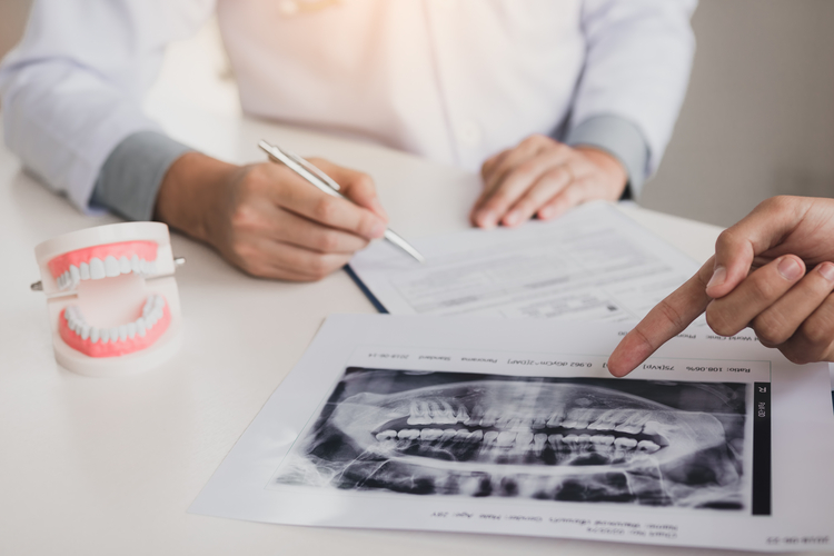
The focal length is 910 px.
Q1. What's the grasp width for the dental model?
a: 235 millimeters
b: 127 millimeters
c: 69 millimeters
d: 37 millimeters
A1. c

